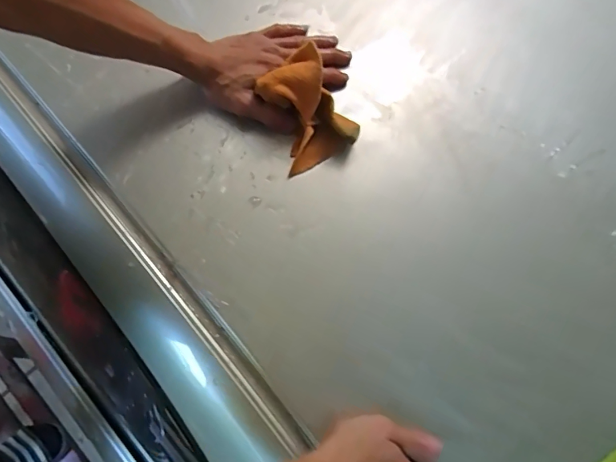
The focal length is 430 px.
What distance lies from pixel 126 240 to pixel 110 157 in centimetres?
9.5

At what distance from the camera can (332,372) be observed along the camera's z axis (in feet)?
1.421

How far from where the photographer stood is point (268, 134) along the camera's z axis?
475 mm

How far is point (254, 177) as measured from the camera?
46.7cm

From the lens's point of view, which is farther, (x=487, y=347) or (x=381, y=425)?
(x=487, y=347)

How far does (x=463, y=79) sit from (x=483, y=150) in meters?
0.098

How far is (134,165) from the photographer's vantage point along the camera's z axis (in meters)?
0.451

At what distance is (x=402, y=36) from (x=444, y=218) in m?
0.240

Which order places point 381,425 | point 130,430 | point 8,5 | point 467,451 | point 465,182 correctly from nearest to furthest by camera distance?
point 8,5 < point 381,425 < point 467,451 < point 465,182 < point 130,430

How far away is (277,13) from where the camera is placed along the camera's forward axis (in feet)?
1.735

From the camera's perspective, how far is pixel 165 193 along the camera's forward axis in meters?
0.447

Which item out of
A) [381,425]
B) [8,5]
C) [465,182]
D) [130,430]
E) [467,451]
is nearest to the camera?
[8,5]

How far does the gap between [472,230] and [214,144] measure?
0.291 meters

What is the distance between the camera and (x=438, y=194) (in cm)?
47.8

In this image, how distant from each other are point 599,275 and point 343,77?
35.2 cm

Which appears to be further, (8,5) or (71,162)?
(71,162)

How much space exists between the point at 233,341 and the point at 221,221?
0.411ft

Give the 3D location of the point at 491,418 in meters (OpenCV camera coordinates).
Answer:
(0.177, 0.183, 0.436)

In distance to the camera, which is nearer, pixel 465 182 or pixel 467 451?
pixel 467 451

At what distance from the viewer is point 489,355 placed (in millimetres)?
445

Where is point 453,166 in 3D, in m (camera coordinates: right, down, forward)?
(0.158, -0.071, 0.487)

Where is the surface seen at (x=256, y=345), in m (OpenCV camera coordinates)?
(-0.052, 0.115, 0.429)

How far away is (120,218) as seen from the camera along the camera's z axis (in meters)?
0.448
